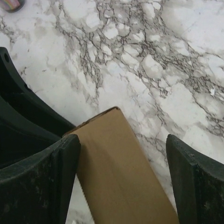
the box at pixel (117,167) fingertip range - 2.1 centimeters
